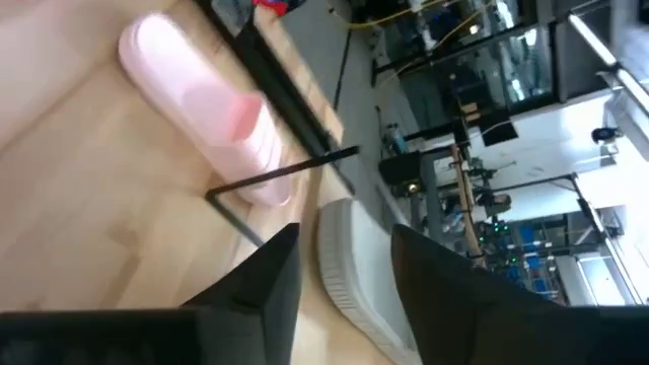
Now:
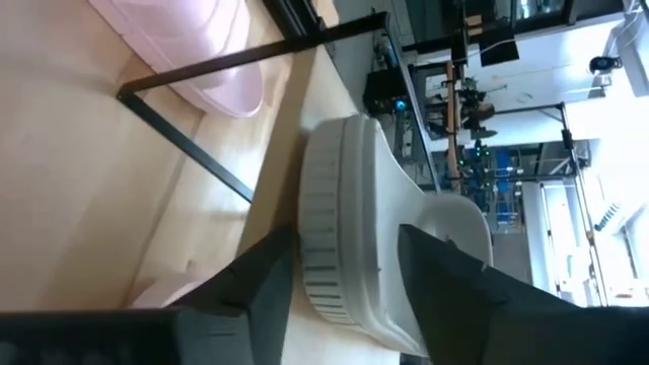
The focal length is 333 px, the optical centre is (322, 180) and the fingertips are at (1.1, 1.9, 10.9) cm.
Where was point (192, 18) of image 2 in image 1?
[249, 151]
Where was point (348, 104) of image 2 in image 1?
[343, 193]
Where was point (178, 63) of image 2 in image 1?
[241, 177]
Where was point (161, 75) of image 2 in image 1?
[230, 185]
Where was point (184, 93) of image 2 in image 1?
[241, 193]
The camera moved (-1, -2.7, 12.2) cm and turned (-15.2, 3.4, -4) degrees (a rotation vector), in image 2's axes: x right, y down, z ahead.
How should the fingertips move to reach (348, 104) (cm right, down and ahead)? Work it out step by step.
Same point in image 1: (343, 193)
Lens distortion: small
Corrected for the turn = (343, 193) rotated by (15.2, -3.4, 4) degrees = (326, 104)
Disparity in x = 326 − 348 = -22 px
Pixels from centre = 326 − 322 = 4 px
Depth = (focal length × move right − pixels from centre × move ahead) / disparity = (333 × (-1) − 4 × 12.2) / (-22) = (-333 − 48.8) / (-22) = -381.8 / (-22) = 17.4 cm
Right of the camera = (x − centre x) × depth / focal length = (348 − 322) × 17.4 / 333 = 1.4 cm
Down from the camera = (y − centre y) × depth / focal length = (104 − 180) × 17.4 / 333 = -4.0 cm
Offset = (right, down, depth) − fingertips = (1.4, -4.0, 17.4) − (1.1, 1.9, 10.9) = (0.3, -5.9, 6.5) cm
Is that point where the fingertips would close? no
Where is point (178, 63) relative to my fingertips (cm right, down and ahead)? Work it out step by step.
Same point in image 1: (241, 177)
Lens distortion: small
Corrected for the turn = (241, 177) rotated by (15.2, -3.4, 4) degrees = (219, 79)
Disparity in x = 219 − 178 = 41 px
Pixels from centre = 219 − 322 = -103 px
Depth = (focal length × move right − pixels from centre × move ahead) / disparity = (333 × (-1) − (-103) × 12.2) / 41 = (-333 − (-1256.6)) / 41 = 923.6 / 41 = 22.5 cm
Right of the camera = (x − centre x) × depth / focal length = (178 − 322) × 22.5 / 333 = -9.7 cm
Down from the camera = (y − centre y) × depth / focal length = (63 − 180) × 22.5 / 333 = -7.9 cm
Offset = (right, down, depth) − fingertips = (-9.7, -7.9, 22.5) − (1.1, 1.9, 10.9) = (-10.8, -9.8, 11.6) cm
Is that point where the fingertips would close? no
